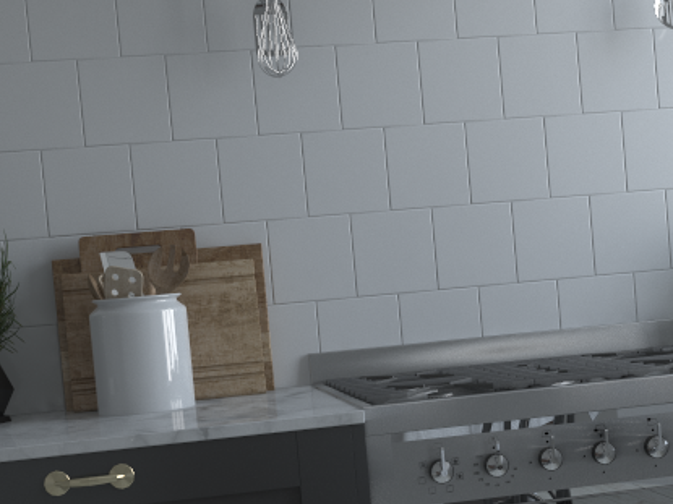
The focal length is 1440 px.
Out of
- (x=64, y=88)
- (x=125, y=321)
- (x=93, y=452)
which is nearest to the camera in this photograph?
(x=93, y=452)

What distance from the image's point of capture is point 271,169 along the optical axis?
2.86 m

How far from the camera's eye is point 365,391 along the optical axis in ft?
8.03

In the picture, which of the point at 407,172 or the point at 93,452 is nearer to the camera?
the point at 93,452

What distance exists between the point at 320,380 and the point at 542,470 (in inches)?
25.9

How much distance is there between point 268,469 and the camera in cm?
222

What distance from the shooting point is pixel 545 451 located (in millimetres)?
2285

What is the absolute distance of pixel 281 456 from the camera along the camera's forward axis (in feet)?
7.30

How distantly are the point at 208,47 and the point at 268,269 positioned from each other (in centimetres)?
45

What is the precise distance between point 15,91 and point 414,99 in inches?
30.5

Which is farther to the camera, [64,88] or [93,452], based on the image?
[64,88]

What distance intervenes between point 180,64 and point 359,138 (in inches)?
14.8

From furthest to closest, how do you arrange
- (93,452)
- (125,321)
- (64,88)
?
(64,88)
(125,321)
(93,452)

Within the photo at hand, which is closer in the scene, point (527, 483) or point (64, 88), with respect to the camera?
point (527, 483)

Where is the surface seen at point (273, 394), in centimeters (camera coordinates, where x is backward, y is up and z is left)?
(-271, -27, 12)

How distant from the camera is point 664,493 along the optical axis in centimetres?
232

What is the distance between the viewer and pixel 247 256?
281cm

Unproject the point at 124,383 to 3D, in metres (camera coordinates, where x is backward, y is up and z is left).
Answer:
(-2.54, -0.23, 0.37)

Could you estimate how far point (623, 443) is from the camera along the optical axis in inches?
91.4

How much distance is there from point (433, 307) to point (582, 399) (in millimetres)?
634

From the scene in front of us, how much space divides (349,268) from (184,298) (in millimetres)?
346

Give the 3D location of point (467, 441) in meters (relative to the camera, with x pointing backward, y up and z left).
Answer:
(-2.28, -0.30, -0.21)

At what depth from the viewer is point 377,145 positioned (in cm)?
289
